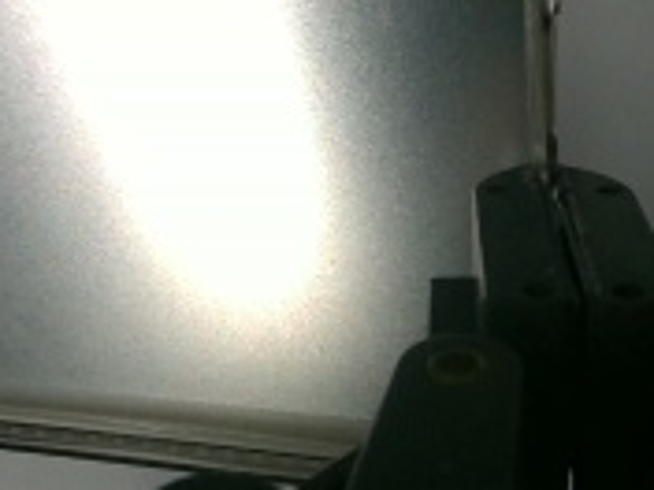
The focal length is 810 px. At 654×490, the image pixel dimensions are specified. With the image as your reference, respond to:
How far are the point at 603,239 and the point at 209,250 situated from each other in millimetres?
58

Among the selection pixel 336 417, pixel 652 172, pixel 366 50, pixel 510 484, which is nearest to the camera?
pixel 510 484

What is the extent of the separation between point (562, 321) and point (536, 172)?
0.030 m

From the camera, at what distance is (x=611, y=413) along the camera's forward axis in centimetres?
7.5

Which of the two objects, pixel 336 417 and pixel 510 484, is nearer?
pixel 510 484

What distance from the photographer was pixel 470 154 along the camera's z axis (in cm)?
10.2

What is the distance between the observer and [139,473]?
230 mm

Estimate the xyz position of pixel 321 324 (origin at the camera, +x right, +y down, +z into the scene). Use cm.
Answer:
(0.0, 1.1, 11.8)

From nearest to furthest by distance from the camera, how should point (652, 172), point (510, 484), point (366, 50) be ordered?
point (510, 484) → point (366, 50) → point (652, 172)

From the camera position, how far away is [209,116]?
11.2 centimetres

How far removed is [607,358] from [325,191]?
49 mm

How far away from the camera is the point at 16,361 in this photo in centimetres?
13.8

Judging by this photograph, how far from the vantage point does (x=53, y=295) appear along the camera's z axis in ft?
0.431

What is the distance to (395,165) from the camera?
106 millimetres

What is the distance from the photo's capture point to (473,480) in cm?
5.7

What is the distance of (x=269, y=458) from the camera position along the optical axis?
0.418ft

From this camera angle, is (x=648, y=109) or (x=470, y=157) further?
(x=648, y=109)

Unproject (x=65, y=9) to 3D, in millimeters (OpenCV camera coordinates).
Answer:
(-34, -31, 112)

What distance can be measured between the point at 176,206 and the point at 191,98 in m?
0.016

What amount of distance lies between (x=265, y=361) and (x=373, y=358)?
0.016 m

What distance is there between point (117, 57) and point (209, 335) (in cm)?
4.2

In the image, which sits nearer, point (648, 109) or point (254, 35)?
point (254, 35)

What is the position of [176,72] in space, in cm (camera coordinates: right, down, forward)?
(-1.9, -2.3, 11.0)
